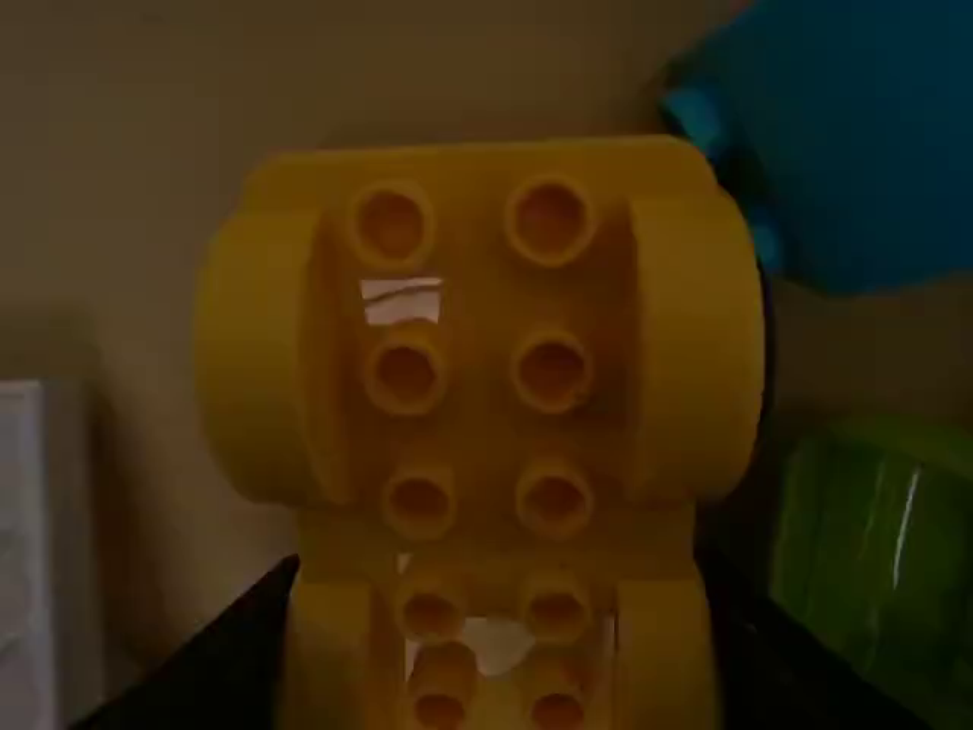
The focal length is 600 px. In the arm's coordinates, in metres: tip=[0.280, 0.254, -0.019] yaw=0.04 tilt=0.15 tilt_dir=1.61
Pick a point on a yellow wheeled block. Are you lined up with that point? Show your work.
Yellow wheeled block: at (481, 356)
Where the gripper would land: (502, 586)
Gap right in the picture ~ -0.002 m
Gap up in the picture ~ 0.044 m
Picture right, in the arm's axes = (cos(yaw), sin(yaw)) = (cos(0.04), sin(0.04)) = (0.999, 0.040)
Picture up, in the arm's axes = (-sin(yaw), cos(yaw)) = (-0.040, 0.999)
Move = gap right * picture right + gap up * picture up = -0.002 * (0.999, 0.040) + 0.044 * (-0.040, 0.999) = (-0.004, 0.044) m
New position = tip + move = (0.280, 0.254) + (-0.004, 0.044) = (0.276, 0.298) m
Length of the move = sqrt((-0.004)**2 + 0.044**2) = 0.044 m
Lined up (within 0.02 m)? 0.044 >= 0.02, so no
